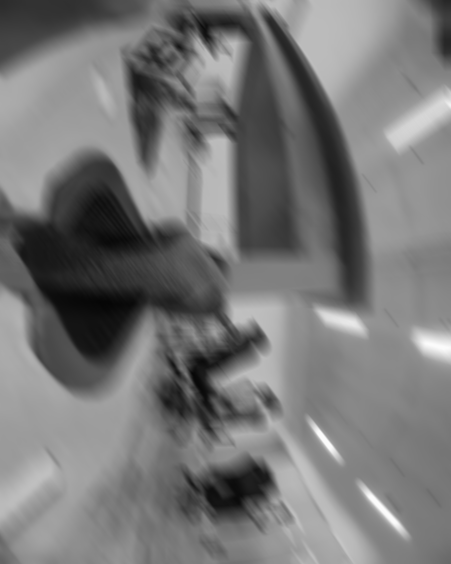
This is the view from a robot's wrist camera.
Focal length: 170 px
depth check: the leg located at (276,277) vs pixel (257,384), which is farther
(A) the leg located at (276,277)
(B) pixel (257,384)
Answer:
(B) pixel (257,384)
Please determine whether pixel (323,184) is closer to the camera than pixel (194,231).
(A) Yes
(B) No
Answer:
(A) Yes
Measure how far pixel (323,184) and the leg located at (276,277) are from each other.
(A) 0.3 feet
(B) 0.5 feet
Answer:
(B) 0.5 feet
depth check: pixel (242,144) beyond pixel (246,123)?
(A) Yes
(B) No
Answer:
(A) Yes
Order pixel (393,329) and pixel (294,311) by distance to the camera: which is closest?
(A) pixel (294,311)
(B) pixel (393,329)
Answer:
(B) pixel (393,329)
